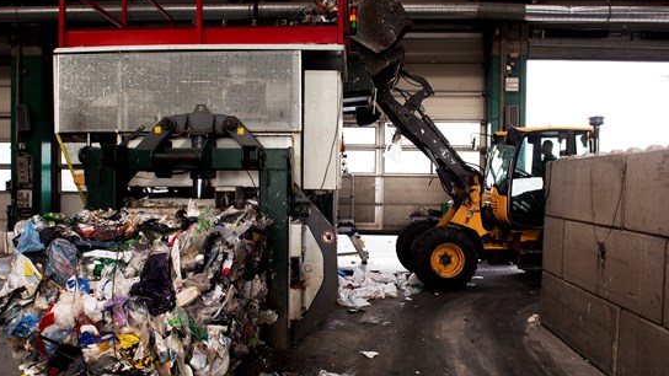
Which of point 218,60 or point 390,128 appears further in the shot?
point 390,128

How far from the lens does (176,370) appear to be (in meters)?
2.24

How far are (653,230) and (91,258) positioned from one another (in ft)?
11.8

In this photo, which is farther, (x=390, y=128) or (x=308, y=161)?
(x=390, y=128)

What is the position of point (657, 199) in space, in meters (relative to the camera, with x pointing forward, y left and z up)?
(3.34, -2.24, -0.08)

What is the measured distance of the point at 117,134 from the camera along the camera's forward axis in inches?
165

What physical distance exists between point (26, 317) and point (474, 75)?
11522mm

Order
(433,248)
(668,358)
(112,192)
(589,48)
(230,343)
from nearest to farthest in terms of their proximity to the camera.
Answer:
(230,343) < (668,358) < (112,192) < (433,248) < (589,48)

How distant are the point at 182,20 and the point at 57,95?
668 centimetres

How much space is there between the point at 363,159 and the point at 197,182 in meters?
8.86

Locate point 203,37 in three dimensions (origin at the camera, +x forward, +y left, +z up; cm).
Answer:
(424, 114, 131)

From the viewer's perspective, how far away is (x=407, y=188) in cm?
1258

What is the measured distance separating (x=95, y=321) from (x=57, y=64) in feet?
9.35

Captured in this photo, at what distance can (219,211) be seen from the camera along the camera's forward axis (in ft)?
11.7

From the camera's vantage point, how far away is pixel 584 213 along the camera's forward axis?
4.39m

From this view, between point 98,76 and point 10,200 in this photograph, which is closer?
point 98,76

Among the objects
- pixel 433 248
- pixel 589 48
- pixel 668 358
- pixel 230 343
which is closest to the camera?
pixel 230 343

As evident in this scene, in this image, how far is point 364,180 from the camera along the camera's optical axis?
41.6 ft

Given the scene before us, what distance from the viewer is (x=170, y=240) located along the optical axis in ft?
8.60

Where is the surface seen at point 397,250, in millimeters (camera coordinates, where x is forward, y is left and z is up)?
(8215, -1079, -1059)

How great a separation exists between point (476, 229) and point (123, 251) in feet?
19.7

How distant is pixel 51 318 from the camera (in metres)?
2.28

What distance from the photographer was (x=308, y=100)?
4341 mm
